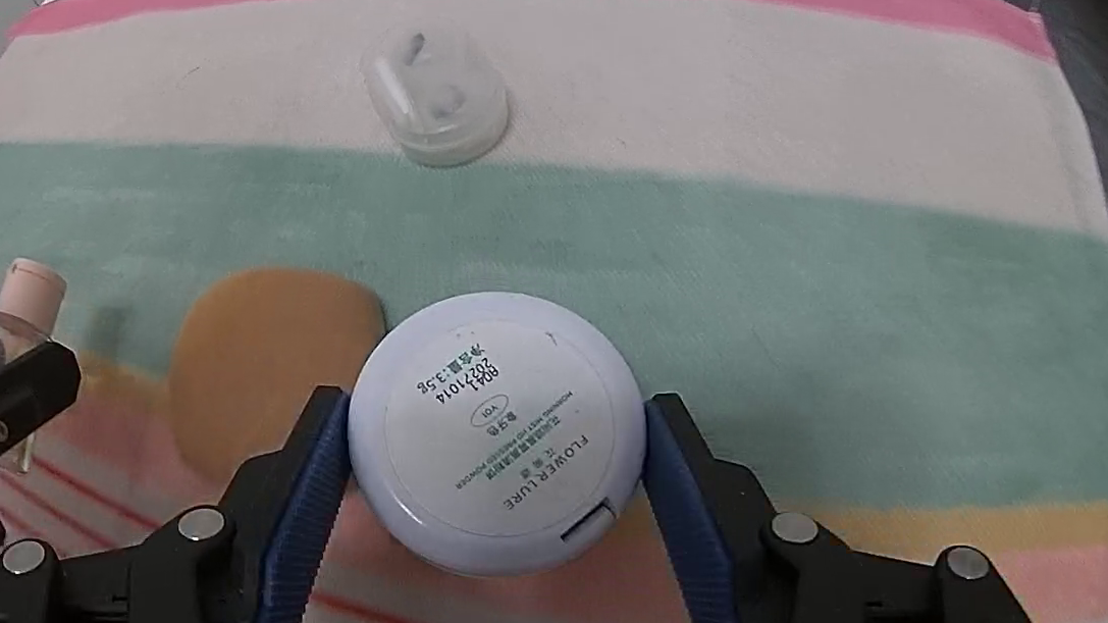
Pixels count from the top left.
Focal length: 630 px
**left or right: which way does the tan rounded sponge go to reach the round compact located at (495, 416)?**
right

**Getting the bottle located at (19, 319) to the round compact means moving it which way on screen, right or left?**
right

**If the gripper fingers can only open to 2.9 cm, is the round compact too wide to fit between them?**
yes

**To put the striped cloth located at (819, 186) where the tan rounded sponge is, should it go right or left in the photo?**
left

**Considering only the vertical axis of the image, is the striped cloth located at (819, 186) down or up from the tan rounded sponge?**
up

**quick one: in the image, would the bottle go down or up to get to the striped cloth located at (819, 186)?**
up

